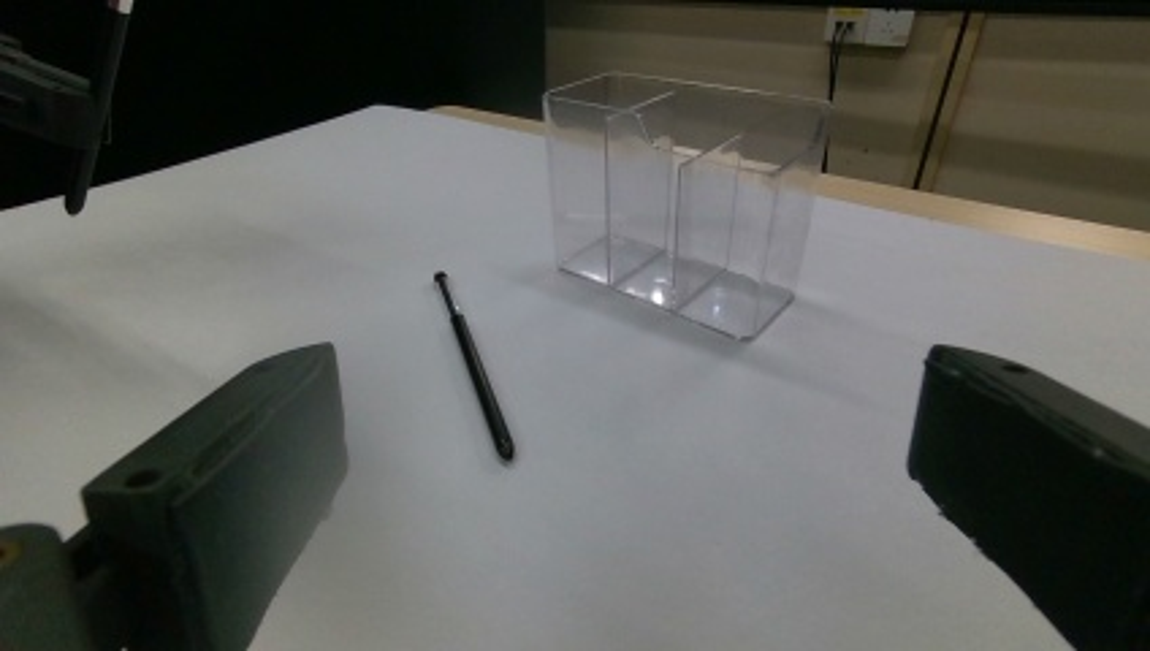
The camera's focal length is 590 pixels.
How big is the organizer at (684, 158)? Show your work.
Real size ≈ 13.0 cm
Opposite edges: (552, 187), (807, 223)
Size in pixels = sqrt((807 - 552)^2 + (223 - 187)^2) = 258 px
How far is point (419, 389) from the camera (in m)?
0.265
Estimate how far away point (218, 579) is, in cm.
6.0
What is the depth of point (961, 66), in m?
1.224
